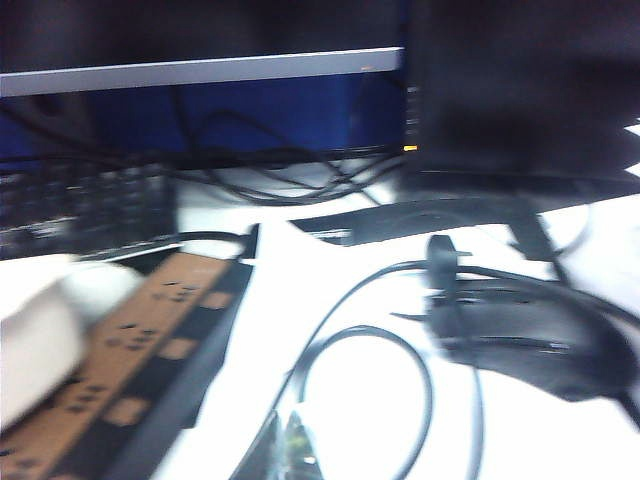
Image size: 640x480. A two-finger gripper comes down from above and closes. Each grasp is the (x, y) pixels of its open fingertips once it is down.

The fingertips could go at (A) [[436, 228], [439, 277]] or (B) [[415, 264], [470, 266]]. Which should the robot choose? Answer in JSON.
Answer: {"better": "B", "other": "slips"}

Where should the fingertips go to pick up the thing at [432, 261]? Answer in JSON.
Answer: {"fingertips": [[410, 264], [473, 264]]}

